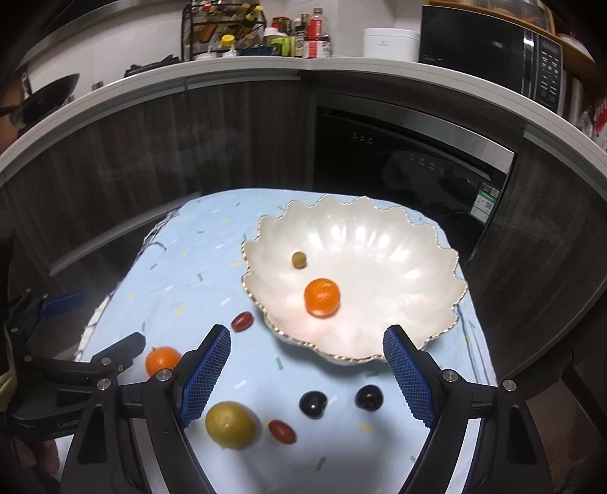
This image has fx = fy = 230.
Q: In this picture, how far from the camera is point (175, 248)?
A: 36.0 cm
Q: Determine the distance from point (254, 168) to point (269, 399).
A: 67.4 cm
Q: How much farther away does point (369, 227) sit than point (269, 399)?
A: 16.4 cm
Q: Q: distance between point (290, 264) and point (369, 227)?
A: 14.5 cm
